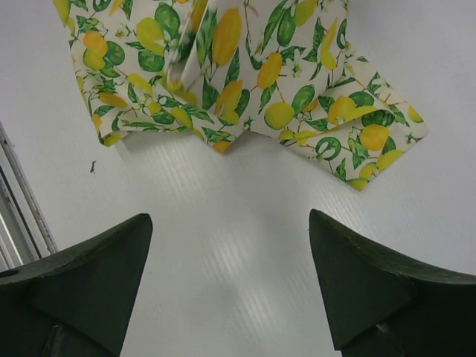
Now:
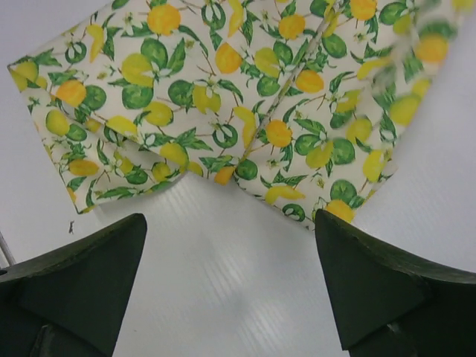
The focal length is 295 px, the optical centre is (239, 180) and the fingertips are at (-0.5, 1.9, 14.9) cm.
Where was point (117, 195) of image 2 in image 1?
[143, 127]
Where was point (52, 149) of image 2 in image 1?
[85, 79]
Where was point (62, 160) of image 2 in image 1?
[93, 89]
